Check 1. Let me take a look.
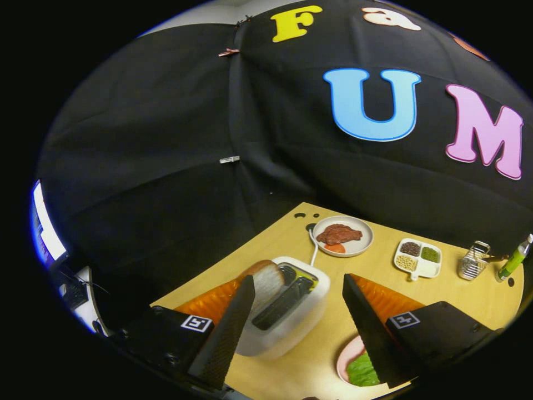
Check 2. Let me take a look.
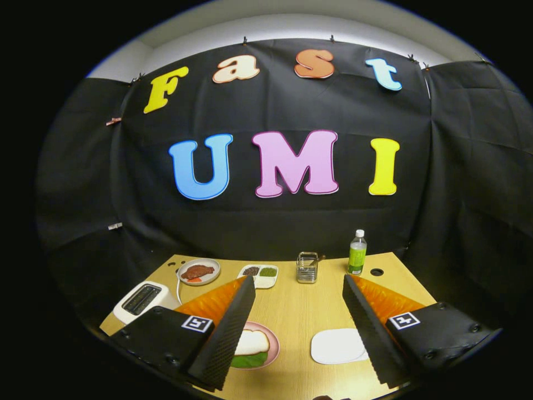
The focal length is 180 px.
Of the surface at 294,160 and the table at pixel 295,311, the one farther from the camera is the surface at 294,160.
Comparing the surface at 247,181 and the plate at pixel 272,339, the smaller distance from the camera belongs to the plate at pixel 272,339.
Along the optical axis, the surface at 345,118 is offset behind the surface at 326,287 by 4.9 inches.
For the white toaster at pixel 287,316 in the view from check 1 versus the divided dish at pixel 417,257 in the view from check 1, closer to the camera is the white toaster.
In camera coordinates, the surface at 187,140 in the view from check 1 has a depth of 27.4 inches.
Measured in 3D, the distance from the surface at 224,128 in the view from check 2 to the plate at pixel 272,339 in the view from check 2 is 35.6 inches.
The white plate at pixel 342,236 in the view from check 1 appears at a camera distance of 21.0 inches.
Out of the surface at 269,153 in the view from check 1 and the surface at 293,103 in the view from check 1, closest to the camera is the surface at 293,103 in the view from check 1.
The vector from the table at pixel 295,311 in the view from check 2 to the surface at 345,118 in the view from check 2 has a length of 35.3 inches.
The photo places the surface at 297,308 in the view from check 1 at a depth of 8.2 inches.
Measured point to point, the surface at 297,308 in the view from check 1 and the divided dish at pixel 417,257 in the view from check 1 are 16.7 inches apart.
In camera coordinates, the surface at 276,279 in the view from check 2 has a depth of 26.2 inches.
